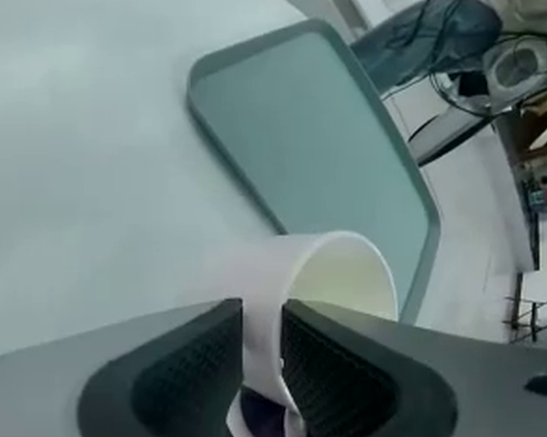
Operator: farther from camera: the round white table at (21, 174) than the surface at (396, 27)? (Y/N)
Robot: N
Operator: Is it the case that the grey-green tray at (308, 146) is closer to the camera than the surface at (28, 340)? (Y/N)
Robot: N
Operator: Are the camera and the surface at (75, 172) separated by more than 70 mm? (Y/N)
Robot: Y
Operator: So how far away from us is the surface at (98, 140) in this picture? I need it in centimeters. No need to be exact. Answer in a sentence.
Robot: The surface at (98, 140) sits 14 cm from the camera.
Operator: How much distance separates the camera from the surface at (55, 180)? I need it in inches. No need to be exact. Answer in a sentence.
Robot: In this image, the depth of the surface at (55, 180) is roughly 5 in.
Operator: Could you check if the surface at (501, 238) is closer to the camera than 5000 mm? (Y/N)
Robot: Y
